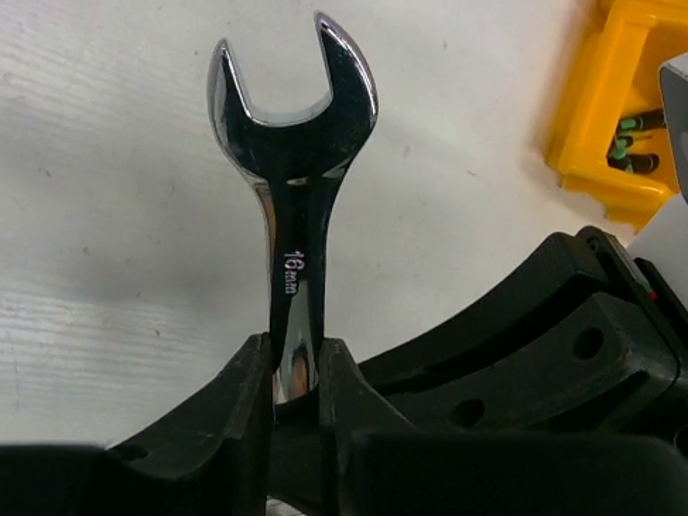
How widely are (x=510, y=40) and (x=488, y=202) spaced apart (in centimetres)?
10.9

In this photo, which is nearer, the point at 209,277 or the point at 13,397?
the point at 13,397

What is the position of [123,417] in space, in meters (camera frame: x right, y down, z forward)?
(-0.101, 0.073, 0.243)

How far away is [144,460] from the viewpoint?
64mm

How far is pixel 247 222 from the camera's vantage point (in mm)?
270

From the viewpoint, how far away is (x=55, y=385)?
0.221 metres

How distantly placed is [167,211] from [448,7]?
0.697 feet

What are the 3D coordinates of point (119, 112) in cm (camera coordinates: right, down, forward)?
(-9.1, -5.9, 22.1)

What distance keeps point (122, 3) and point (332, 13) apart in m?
0.108

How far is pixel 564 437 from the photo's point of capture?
3.5cm

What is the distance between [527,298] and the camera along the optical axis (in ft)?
0.485

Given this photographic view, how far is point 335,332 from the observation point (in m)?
0.324

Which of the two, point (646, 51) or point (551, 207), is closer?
point (646, 51)

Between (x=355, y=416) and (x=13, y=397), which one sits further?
(x=13, y=397)

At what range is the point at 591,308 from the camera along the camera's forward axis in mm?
130

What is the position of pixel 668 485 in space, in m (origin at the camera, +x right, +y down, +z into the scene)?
(0.019, 0.014, 0.033)

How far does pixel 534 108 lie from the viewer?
41.7 cm

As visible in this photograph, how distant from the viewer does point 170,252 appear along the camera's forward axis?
0.805 feet

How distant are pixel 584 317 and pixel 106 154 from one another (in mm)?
185

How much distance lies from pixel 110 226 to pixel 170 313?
48mm

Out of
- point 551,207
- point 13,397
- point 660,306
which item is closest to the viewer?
point 660,306

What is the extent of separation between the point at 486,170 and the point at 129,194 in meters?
0.253

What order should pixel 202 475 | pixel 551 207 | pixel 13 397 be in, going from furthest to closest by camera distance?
pixel 551 207, pixel 13 397, pixel 202 475
